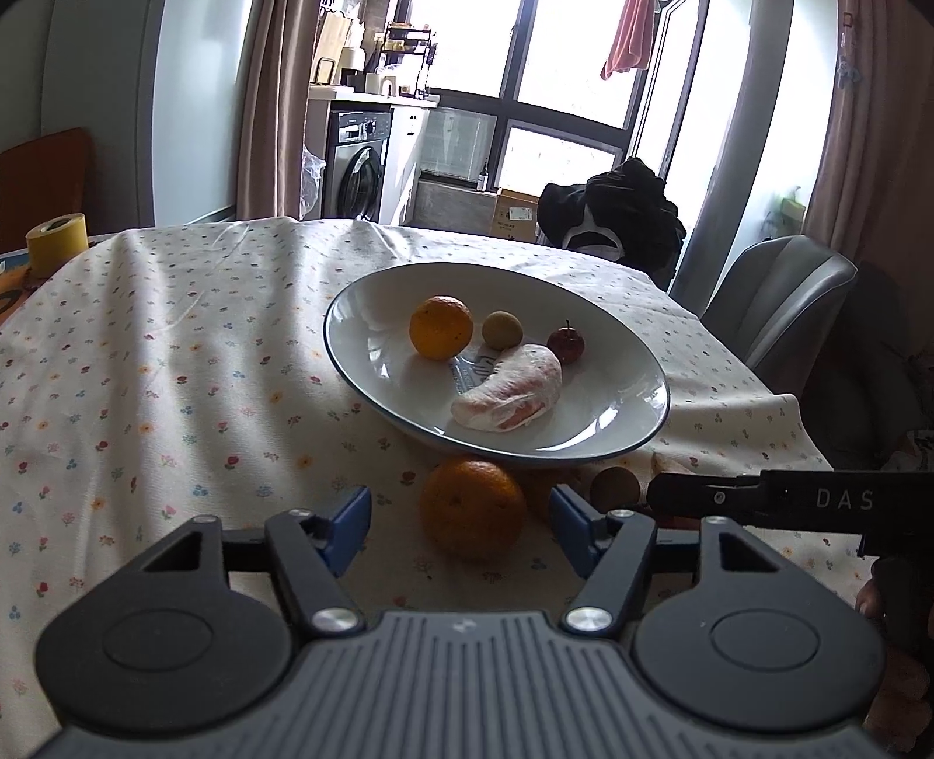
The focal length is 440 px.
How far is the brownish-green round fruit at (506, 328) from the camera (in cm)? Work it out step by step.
Real size ≈ 2.7 cm
Opposite edges: (482, 336), (521, 324)
Apparent size = √((521 - 482)² + (336 - 324)²) = 41 px
Depth = focal length · real size / apparent size = 440 · 2.7 / 41 = 29.0 cm
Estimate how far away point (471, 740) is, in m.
0.038
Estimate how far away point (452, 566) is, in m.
0.163
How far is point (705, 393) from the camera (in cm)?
31.5
